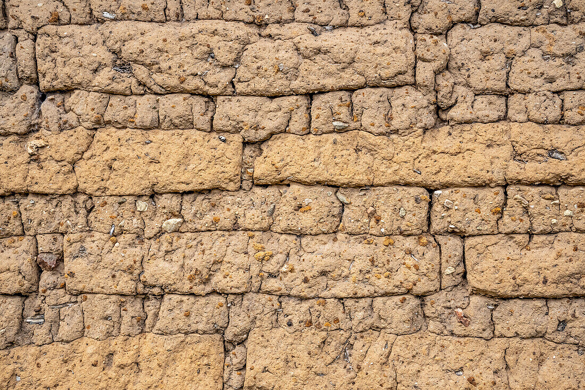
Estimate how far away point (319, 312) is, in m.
2.053
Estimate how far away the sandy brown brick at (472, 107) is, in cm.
202.0
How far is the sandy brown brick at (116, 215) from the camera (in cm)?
210.0
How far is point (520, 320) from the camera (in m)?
2.004
